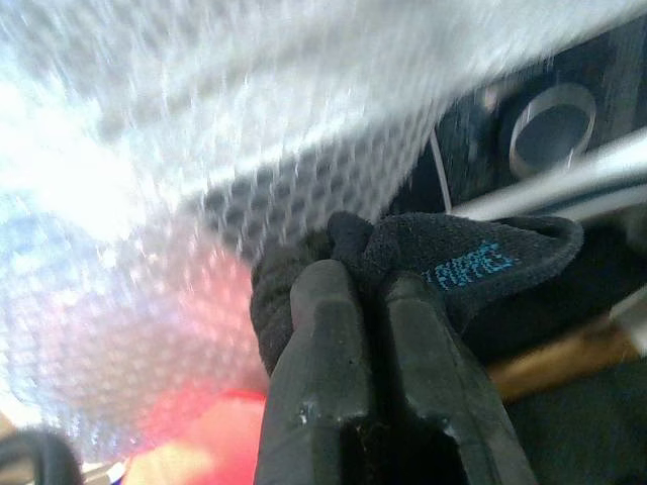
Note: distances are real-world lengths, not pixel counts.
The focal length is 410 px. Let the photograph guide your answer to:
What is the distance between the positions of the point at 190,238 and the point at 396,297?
0.094 m

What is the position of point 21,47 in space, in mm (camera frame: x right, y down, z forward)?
(-73, -47, 97)

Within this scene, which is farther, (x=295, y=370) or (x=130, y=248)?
(x=130, y=248)

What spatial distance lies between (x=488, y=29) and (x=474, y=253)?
10.4 cm

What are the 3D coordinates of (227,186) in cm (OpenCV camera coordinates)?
(-3.5, -2.1, 14.7)

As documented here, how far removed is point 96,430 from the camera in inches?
7.07

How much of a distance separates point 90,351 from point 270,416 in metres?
0.127

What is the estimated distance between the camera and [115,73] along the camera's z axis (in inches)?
4.29

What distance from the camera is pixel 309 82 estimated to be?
140mm

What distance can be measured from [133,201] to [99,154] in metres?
0.018

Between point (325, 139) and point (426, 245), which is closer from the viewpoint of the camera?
point (426, 245)

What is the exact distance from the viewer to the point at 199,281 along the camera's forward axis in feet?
0.518

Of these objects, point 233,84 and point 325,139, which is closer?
point 233,84

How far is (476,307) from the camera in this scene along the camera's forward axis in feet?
0.334

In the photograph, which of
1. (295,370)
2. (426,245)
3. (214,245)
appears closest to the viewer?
(295,370)

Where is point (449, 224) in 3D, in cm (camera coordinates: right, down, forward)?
(3.2, -0.5, 10.7)

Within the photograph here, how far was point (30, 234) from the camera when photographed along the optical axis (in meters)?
0.119

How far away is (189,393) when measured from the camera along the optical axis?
19.5cm

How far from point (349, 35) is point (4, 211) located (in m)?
0.116

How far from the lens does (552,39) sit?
0.572 ft

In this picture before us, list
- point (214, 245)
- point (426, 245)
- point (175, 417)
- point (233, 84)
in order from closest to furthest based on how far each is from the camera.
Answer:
point (426, 245), point (233, 84), point (214, 245), point (175, 417)

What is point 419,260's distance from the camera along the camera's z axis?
10.2 centimetres

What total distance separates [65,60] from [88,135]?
2.0 cm
